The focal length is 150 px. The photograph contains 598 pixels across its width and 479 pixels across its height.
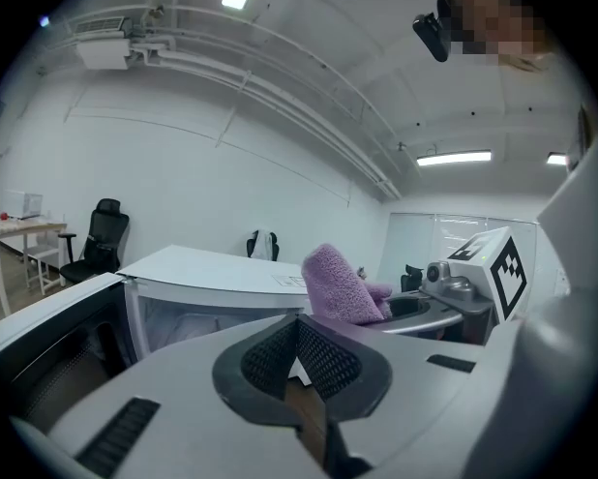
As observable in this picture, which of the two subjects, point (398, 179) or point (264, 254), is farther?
point (398, 179)

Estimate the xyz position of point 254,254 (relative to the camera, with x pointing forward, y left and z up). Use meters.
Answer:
(1.743, 0.553, -0.178)

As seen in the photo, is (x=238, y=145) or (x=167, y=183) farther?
(x=238, y=145)

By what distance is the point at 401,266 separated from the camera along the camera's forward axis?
2859mm

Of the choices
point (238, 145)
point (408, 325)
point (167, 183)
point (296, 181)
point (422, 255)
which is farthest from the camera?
point (422, 255)

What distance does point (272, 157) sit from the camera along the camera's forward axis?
77.17 inches

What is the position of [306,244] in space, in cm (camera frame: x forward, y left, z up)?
(234.1, -11.7, -7.8)

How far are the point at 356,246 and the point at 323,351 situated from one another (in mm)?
3204

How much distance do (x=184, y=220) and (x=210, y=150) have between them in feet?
3.048

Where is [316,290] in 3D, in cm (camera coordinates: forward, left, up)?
(11.8, -1.5, -4.3)

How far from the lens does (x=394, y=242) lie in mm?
3094

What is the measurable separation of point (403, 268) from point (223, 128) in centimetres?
411.6

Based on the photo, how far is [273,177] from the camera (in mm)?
1991

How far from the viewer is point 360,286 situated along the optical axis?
0.362ft

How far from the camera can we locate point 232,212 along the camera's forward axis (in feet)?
5.669

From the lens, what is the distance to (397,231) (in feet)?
10.109

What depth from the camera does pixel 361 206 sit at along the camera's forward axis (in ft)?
10.115

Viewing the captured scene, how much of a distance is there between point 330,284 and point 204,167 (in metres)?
2.034

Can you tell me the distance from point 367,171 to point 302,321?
302.3 centimetres

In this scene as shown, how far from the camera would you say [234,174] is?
5.593 ft

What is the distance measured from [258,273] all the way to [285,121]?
104.14 inches

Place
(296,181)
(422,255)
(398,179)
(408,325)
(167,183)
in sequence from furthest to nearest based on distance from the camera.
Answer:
(398,179)
(422,255)
(296,181)
(167,183)
(408,325)

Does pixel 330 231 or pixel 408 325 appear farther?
pixel 330 231
